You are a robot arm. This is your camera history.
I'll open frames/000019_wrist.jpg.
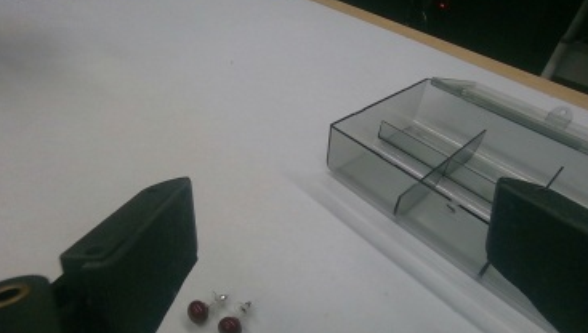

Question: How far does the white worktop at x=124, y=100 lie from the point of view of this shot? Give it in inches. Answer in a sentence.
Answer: In this image, the depth of the white worktop at x=124, y=100 is roughly 12.4 inches.

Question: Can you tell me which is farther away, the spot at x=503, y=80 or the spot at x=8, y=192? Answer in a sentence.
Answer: When the spot at x=503, y=80 and the spot at x=8, y=192 are compared by camera distance, the farther is the spot at x=503, y=80.

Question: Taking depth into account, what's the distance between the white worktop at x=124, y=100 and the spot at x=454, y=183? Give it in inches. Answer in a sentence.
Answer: The direct distance between the white worktop at x=124, y=100 and the spot at x=454, y=183 works out to 11.2 inches.

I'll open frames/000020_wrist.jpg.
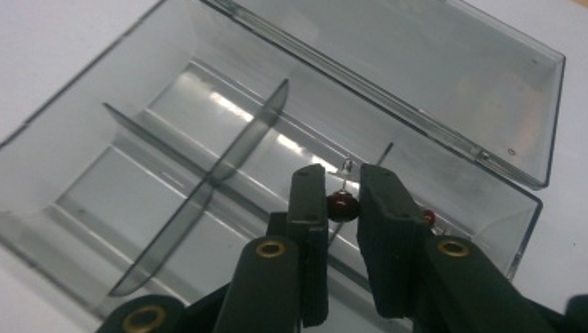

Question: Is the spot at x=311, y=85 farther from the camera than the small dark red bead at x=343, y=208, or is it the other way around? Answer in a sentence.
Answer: In this photo, of the spot at x=311, y=85 and the small dark red bead at x=343, y=208, the more distant one is the spot at x=311, y=85.

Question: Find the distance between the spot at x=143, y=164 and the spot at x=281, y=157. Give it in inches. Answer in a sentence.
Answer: Measured in 3D, the distance from the spot at x=143, y=164 to the spot at x=281, y=157 is 2.7 inches.

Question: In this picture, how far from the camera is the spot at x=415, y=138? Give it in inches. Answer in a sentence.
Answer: From the viewpoint of this photo, the spot at x=415, y=138 is 5.9 inches away.

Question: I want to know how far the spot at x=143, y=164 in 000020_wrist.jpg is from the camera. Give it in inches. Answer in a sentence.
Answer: From the look of it, the spot at x=143, y=164 in 000020_wrist.jpg is 6.8 inches from the camera.

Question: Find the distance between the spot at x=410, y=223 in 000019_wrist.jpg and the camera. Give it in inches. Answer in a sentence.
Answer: The spot at x=410, y=223 in 000019_wrist.jpg is at a depth of 8.5 inches.

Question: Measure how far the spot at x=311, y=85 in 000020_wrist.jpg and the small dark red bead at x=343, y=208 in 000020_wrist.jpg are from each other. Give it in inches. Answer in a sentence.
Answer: Measured point to point, the spot at x=311, y=85 in 000020_wrist.jpg and the small dark red bead at x=343, y=208 in 000020_wrist.jpg are 3.4 inches apart.

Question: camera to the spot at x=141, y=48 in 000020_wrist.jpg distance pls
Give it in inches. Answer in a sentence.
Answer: From the look of it, the spot at x=141, y=48 in 000020_wrist.jpg is 6.3 inches from the camera.

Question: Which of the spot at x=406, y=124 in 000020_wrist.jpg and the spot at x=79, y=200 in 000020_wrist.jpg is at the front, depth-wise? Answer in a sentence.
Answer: Between the spot at x=406, y=124 in 000020_wrist.jpg and the spot at x=79, y=200 in 000020_wrist.jpg, the one closer to the camera is the spot at x=406, y=124 in 000020_wrist.jpg.

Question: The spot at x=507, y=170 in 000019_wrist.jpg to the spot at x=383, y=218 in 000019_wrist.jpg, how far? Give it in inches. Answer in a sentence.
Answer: The direct distance between the spot at x=507, y=170 in 000019_wrist.jpg and the spot at x=383, y=218 in 000019_wrist.jpg works out to 4.7 inches.

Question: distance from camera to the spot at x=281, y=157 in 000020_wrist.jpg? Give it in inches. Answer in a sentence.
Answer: The distance between the lens and the spot at x=281, y=157 in 000020_wrist.jpg is 7.1 inches.

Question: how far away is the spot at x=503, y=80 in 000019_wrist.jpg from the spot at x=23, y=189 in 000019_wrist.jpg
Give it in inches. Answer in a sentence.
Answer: The segment joining the spot at x=23, y=189 in 000019_wrist.jpg and the spot at x=503, y=80 in 000019_wrist.jpg has a length of 18.5 inches.

